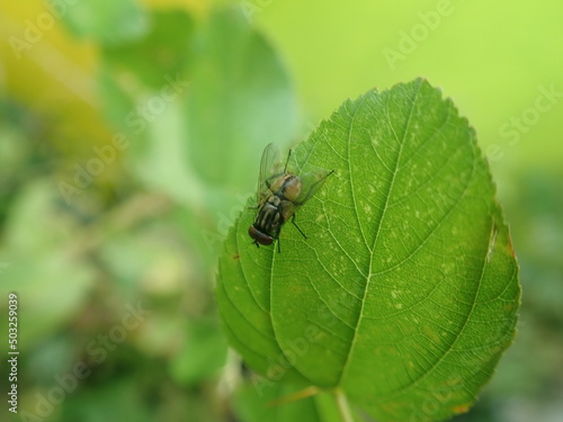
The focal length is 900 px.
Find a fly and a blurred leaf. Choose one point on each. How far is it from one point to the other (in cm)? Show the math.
Fly: pixel (280, 196), depth ≈ 7.4 cm
Blurred leaf: pixel (235, 102), depth ≈ 11.3 cm
Offset in the image plane ≈ 1.4 cm
Depth offset = 11.3 - 7.4 = 3.9 cm
Distance = √(offset in the image plane² + depth offset²) = √(1.4² + 3.9²) = 4.1 cm
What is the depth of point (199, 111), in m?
0.112
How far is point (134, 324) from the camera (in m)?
0.137
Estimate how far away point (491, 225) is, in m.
0.062
